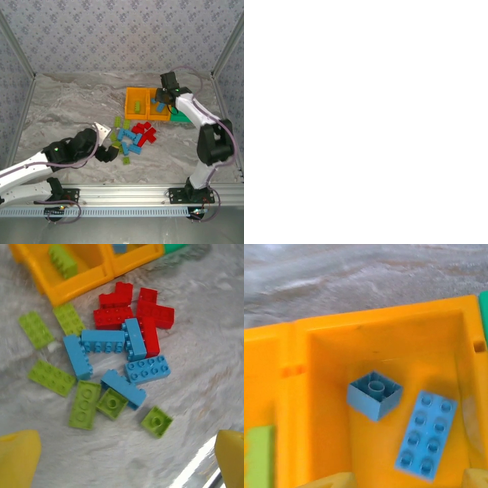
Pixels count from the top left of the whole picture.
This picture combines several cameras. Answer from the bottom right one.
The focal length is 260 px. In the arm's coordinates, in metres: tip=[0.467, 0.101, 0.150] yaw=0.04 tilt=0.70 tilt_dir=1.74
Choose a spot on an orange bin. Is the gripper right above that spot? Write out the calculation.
Orange bin: at (392, 316)
Where the gripper would land: (424, 466)
Gap right in the image ≈ -0.014 m
Gap up in the image ≈ 0.094 m
Image right, in the arm's axes = (cos(yaw), sin(yaw)) = (cos(0.04), sin(0.04)) = (0.999, 0.040)
Image up, in the arm's axes = (-sin(yaw), cos(yaw)) = (-0.040, 0.999)
Move = gap right × image right + gap up × image up = -0.014 × (0.999, 0.040) + 0.094 × (-0.040, 0.999) = (-0.018, 0.093) m
New position = tip + move = (0.467, 0.101) + (-0.018, 0.093) = (0.449, 0.194) m
Distance to move = √((-0.018)² + 0.093²) = 0.095 m
Lined up (within 0.02 m)? 0.095 ≥ 0.02, so no
